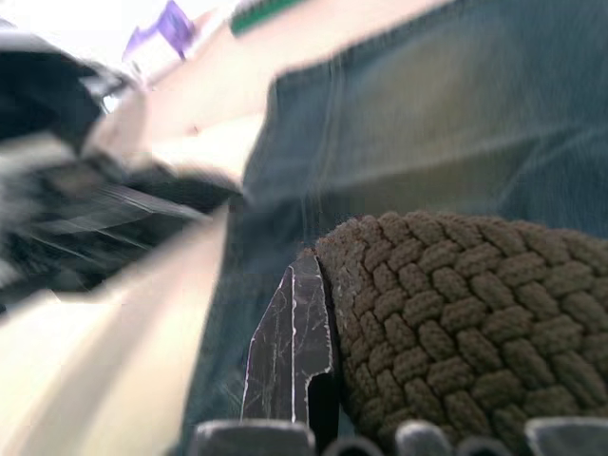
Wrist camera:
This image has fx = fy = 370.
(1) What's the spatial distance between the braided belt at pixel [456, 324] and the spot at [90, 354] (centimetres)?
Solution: 31.7 centimetres
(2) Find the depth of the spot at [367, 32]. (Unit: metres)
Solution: 0.315 metres
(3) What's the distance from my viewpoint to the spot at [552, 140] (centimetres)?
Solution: 16.6 centimetres
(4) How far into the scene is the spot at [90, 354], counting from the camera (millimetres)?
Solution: 295 millimetres
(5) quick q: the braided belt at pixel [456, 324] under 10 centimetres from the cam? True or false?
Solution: True
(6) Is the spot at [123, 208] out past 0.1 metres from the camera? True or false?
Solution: True
